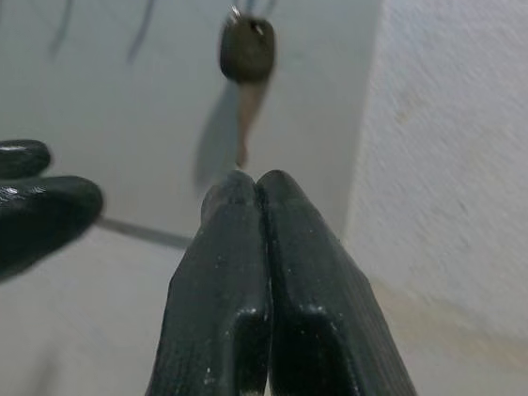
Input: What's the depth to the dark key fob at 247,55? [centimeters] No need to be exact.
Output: 18 centimeters
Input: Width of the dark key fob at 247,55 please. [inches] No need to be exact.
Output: 1 inch
